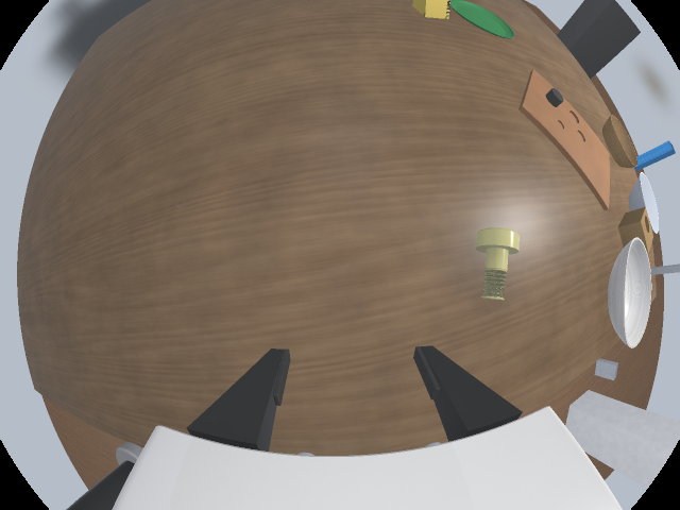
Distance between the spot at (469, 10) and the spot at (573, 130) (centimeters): 30
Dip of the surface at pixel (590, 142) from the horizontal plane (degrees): 1
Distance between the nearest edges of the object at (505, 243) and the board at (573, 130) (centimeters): 19
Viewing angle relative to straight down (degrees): 6
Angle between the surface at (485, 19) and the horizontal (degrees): 1
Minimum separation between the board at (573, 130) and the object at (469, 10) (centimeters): 8
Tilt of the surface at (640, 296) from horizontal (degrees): 56
